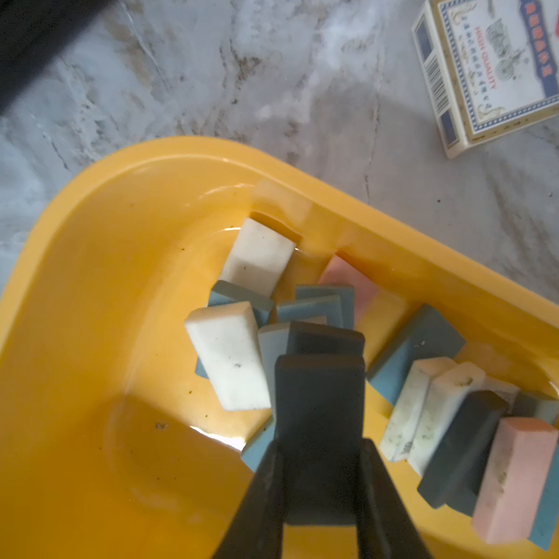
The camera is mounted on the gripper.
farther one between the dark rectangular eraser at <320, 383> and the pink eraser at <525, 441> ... pink eraser
